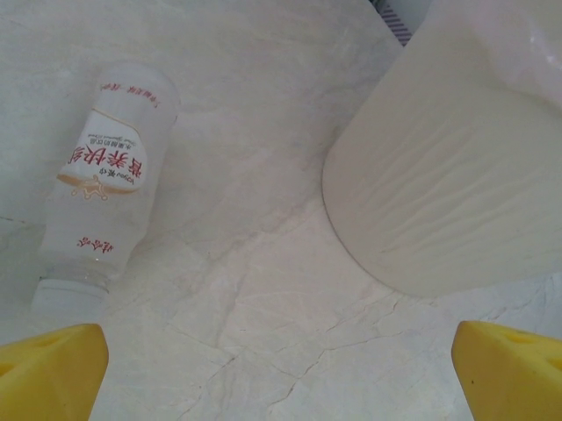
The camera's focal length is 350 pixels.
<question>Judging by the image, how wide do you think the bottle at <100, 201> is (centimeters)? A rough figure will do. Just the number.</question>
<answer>6</answer>
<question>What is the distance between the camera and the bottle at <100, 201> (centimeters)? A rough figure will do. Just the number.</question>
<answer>22</answer>
